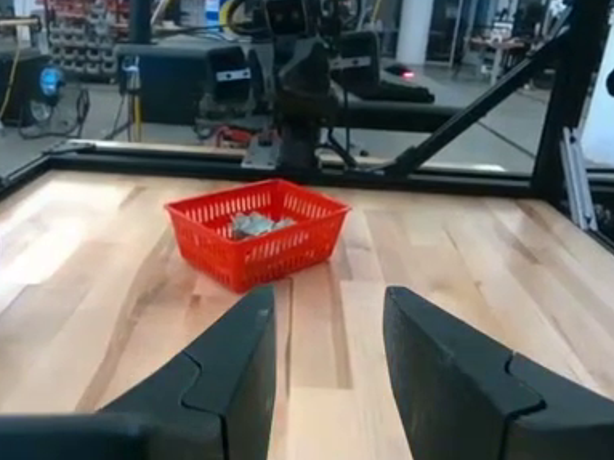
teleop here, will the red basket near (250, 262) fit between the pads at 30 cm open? Yes.
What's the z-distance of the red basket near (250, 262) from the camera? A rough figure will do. 43 cm, roughly.
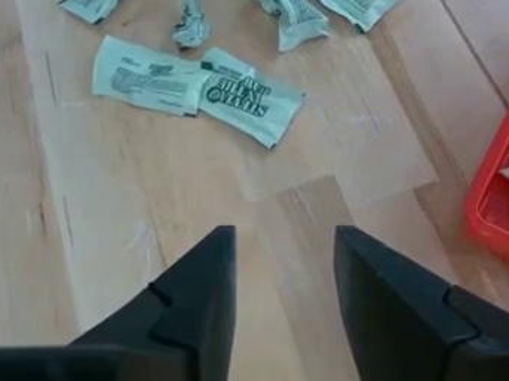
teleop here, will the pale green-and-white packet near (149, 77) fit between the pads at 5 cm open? Yes.
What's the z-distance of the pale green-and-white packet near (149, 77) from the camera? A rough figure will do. 25 cm, roughly.
